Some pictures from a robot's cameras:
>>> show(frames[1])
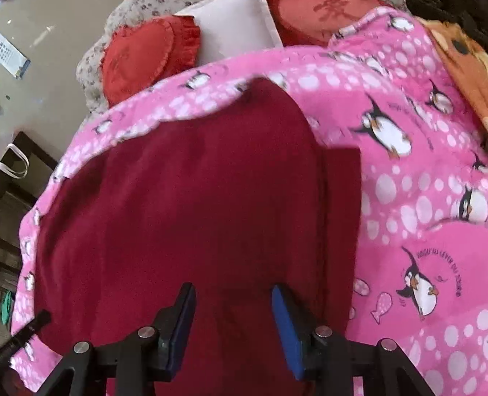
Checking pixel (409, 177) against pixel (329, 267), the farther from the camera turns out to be pixel (409, 177).
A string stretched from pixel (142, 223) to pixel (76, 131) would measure 159.2 centimetres.
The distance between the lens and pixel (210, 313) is 11.5 centimetres.
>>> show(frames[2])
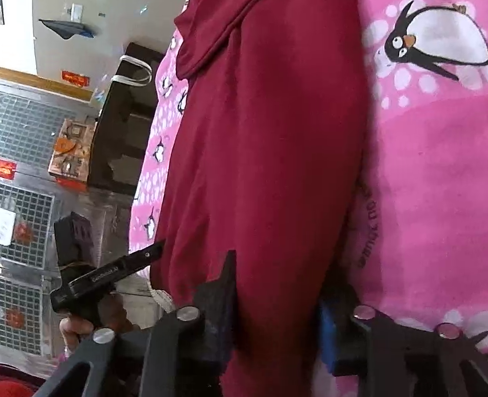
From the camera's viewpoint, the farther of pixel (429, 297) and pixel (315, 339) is pixel (315, 339).
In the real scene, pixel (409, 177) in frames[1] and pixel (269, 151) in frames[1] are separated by 11.4 centimetres, point to point.
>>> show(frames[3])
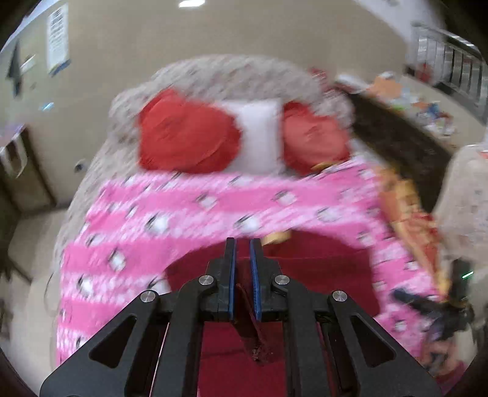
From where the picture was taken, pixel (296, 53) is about 87.3 centimetres away.
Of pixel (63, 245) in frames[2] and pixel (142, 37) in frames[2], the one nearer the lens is pixel (63, 245) in frames[2].
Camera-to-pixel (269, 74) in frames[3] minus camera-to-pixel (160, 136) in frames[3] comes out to 12.2 centimetres.
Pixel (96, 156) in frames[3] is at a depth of 69.2 centimetres.
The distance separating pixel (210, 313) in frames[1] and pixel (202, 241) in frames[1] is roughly 4.4 centimetres.
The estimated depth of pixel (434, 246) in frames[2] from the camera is 7.6 centimetres.
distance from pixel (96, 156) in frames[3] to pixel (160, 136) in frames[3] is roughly 41.7 centimetres
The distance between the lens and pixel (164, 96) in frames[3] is 66.1 centimetres.
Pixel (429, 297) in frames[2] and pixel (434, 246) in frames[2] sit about 1.7 centimetres from each other.
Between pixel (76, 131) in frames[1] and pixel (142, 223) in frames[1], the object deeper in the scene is pixel (76, 131) in frames[1].
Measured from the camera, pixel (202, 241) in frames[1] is 13.6 centimetres away.
